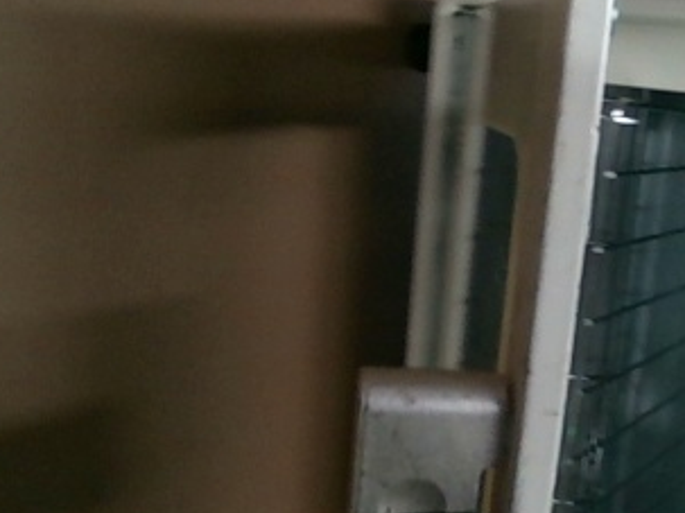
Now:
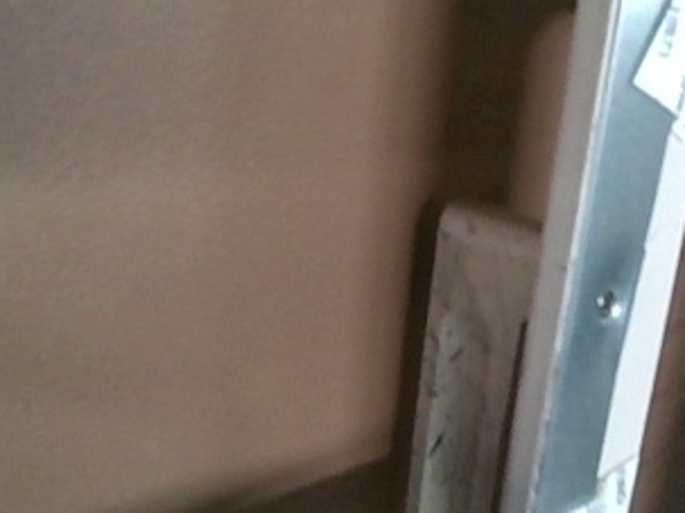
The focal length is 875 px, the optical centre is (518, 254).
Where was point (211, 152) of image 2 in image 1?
out of view
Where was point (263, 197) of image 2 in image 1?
out of view
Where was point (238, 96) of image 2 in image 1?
out of view
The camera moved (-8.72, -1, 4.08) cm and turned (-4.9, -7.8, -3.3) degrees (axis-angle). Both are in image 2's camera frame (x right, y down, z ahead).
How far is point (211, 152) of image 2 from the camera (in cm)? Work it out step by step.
Match in image 1: out of view, so can't triangulate
Depth by eye ≈ 12.8 cm
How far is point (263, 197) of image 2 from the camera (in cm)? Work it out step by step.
Match in image 1: out of view, so can't triangulate
Depth by eye ≈ 13.7 cm
